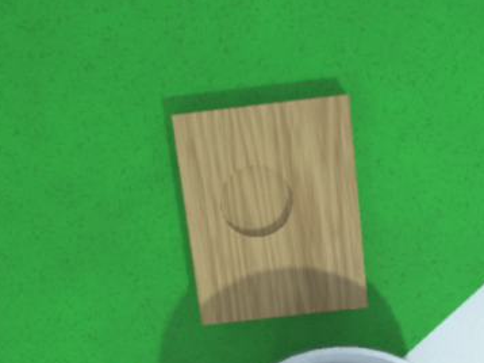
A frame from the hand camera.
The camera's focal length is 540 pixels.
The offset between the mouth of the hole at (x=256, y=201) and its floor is 4 mm.
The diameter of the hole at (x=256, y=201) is 39 mm.
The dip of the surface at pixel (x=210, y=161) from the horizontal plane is 0 deg.
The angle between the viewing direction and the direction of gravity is 8 deg.
